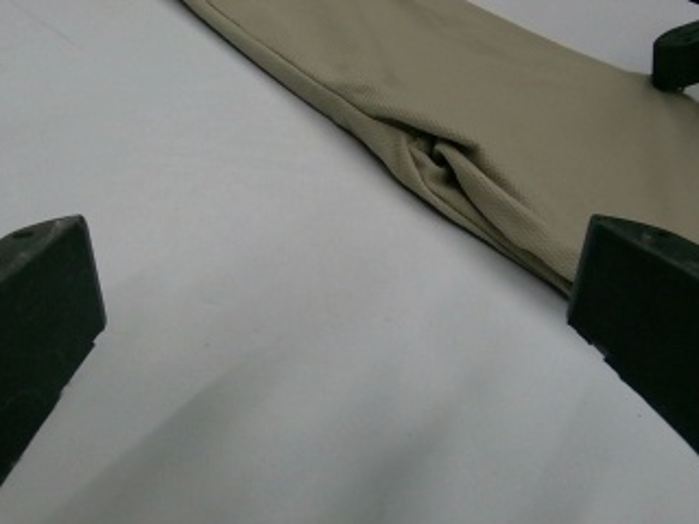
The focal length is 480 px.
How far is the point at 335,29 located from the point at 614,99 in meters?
0.16

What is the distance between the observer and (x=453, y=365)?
0.459ft

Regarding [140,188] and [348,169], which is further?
[348,169]

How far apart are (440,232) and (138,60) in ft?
0.49

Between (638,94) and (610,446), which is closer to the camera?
(610,446)

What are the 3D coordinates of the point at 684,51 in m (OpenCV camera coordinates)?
(0.173, -0.109, 0.258)

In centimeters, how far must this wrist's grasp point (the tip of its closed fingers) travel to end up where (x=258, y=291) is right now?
4.2

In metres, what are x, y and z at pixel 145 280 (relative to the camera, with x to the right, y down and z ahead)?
(-0.059, 0.005, 0.133)

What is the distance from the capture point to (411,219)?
0.572 ft

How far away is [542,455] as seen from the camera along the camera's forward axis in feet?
0.42

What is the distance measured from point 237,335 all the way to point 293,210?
53 millimetres

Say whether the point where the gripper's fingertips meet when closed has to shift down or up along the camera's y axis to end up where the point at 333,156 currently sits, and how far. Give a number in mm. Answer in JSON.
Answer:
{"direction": "up", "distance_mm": 37}

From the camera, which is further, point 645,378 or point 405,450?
point 405,450

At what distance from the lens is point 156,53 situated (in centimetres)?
20.6

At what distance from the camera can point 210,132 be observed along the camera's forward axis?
18.0cm

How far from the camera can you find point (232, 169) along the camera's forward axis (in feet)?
0.56

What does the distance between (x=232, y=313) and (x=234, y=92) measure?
0.364 ft

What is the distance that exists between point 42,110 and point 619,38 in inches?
14.22

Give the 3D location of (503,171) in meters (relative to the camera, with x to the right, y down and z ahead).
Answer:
(0.062, -0.037, 0.198)

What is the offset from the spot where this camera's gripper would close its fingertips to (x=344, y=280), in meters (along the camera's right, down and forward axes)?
(0.002, 0.010, 0.042)

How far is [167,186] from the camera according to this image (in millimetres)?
158

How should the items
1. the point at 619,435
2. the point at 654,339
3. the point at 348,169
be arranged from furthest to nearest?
the point at 348,169
the point at 619,435
the point at 654,339

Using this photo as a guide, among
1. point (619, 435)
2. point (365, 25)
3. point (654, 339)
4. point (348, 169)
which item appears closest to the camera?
point (654, 339)

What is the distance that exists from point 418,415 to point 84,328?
8.6 cm

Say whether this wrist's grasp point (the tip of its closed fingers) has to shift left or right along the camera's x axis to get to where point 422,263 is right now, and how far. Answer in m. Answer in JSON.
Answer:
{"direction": "right", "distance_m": 0.028}

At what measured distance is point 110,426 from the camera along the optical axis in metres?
0.11

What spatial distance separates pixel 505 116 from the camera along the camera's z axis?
241mm
